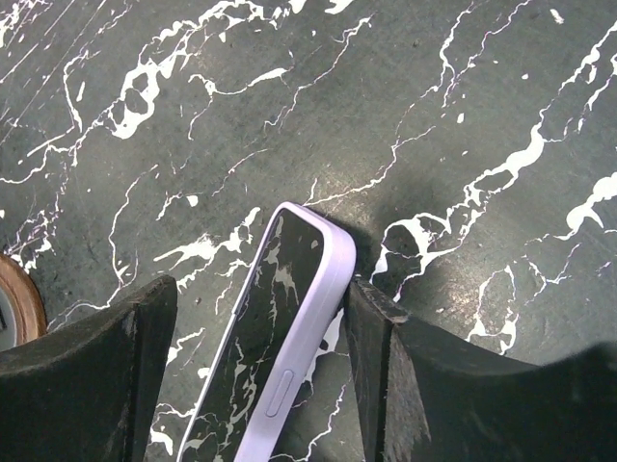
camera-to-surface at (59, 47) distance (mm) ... 225
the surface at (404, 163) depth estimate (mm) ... 194
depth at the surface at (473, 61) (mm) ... 187
